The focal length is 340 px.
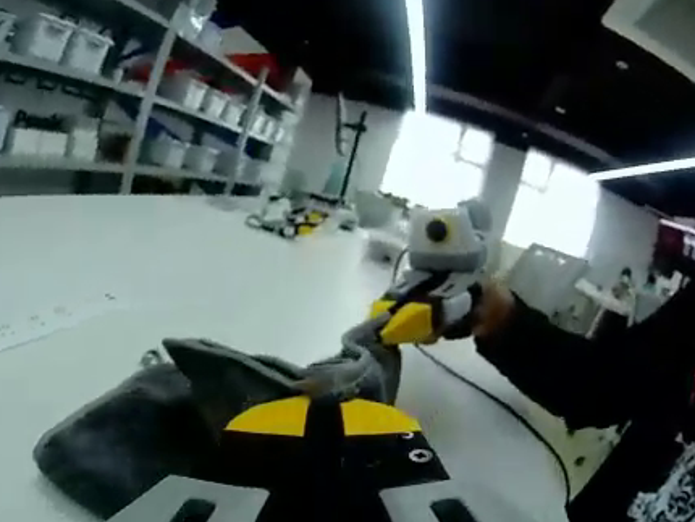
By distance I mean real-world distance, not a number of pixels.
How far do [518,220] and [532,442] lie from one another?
20.733 feet

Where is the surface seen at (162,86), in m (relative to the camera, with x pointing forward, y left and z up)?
(2.431, 1.621, 1.550)

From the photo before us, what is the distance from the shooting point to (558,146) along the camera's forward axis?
4.918 m

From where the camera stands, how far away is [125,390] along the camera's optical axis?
0.218 meters

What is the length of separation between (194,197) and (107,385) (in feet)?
4.098

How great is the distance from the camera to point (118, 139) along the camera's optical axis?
242.1 cm

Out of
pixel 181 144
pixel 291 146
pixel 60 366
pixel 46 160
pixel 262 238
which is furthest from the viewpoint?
pixel 291 146

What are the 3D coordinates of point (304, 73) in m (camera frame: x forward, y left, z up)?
(5.072, 0.666, 3.119)

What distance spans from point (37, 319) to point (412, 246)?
1.402 feet

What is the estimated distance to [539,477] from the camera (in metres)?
0.284

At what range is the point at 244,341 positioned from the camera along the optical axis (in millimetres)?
416

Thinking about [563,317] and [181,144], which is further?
[563,317]

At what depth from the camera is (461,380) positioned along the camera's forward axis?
48.7 centimetres

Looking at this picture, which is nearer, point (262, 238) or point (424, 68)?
point (262, 238)

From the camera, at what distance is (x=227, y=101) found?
2.990 metres

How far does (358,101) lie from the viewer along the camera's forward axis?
5.990 metres

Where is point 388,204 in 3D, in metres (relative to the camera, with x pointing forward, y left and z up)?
(3.084, -0.379, 0.512)

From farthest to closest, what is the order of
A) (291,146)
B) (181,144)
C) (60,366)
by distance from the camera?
(291,146), (181,144), (60,366)

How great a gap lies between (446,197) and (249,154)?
353.9 centimetres

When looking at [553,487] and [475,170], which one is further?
[475,170]

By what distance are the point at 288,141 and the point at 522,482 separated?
5370 millimetres

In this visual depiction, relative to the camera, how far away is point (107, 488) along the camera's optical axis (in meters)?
0.128

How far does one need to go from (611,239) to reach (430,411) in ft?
23.438
